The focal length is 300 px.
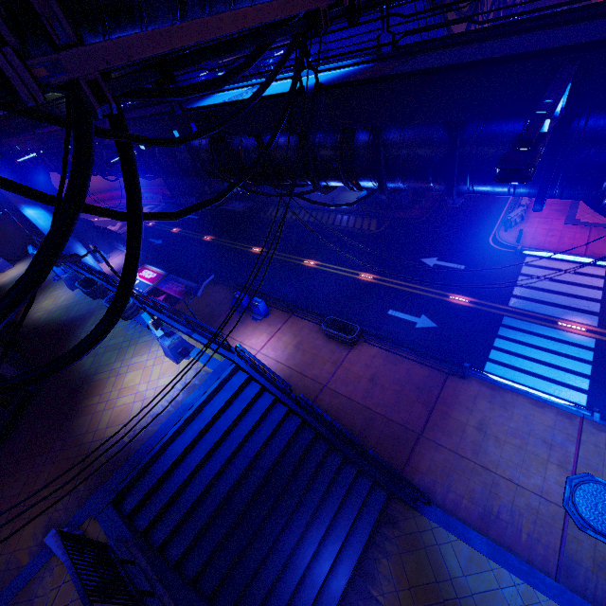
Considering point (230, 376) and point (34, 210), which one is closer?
point (230, 376)

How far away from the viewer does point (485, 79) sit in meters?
4.58

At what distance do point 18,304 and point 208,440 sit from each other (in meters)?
9.49

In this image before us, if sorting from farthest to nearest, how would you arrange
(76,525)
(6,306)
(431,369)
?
(431,369), (76,525), (6,306)

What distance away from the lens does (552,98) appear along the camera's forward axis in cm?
319

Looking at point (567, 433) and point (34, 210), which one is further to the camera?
point (34, 210)

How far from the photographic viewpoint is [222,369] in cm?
1260

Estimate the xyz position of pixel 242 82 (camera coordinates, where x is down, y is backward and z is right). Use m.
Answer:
(-8.53, -11.73, -2.33)

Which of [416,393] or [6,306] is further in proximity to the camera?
[416,393]

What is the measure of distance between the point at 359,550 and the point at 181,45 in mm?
13974

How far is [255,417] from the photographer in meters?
12.0

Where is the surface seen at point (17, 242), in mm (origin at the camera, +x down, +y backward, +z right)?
(-5677, -28609, -26955)

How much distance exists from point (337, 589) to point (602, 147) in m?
13.4

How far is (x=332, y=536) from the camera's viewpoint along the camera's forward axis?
1076cm

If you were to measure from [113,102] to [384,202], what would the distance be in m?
27.3

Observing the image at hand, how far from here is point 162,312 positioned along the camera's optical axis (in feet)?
51.7

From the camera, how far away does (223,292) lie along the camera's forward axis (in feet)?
79.4

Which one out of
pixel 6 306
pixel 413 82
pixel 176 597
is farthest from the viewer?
pixel 176 597

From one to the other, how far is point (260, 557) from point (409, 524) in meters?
5.33

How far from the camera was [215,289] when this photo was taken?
24.8 metres

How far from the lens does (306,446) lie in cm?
1180

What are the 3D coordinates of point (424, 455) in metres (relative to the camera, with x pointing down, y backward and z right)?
(6.29, -12.47, 5.01)

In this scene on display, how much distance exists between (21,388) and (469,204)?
29.4 m
